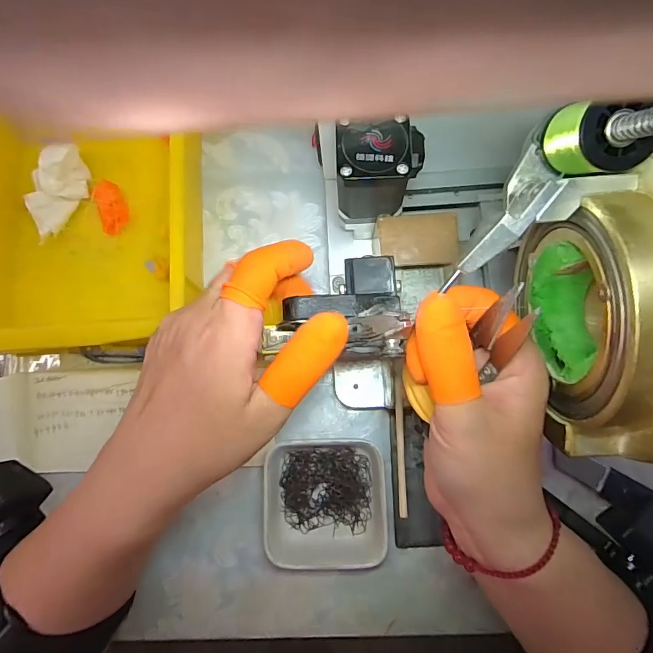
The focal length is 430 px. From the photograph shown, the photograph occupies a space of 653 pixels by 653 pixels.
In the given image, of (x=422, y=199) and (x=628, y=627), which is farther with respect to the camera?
(x=422, y=199)

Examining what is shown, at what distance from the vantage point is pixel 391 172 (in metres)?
0.238

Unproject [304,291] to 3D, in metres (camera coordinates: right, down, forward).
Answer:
(-0.011, -0.018, 0.219)

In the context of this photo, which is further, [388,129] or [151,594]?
[151,594]

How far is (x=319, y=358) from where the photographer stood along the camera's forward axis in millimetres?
182

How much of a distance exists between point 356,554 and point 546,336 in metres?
0.198

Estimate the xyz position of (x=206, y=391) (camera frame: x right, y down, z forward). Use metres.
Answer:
(-0.048, 0.026, 0.173)

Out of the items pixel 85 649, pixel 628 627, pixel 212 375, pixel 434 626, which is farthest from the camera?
pixel 434 626

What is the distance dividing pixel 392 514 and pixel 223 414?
0.611ft

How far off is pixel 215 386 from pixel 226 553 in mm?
196

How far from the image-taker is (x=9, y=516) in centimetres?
23.7

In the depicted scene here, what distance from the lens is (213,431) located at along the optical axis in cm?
17.4

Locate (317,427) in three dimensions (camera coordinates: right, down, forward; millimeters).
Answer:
(-7, 76, 321)

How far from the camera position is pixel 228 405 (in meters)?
0.174

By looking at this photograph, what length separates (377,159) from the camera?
23.7 centimetres

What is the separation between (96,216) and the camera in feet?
1.129

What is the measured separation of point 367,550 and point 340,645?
0.067m

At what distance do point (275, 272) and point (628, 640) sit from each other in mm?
226

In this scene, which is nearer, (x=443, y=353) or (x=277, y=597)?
(x=443, y=353)

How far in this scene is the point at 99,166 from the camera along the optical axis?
0.349 m

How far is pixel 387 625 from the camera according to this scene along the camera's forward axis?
0.966ft

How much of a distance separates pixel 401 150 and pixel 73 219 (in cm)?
26.8

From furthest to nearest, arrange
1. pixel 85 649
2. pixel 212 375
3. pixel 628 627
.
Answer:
pixel 85 649 > pixel 628 627 > pixel 212 375
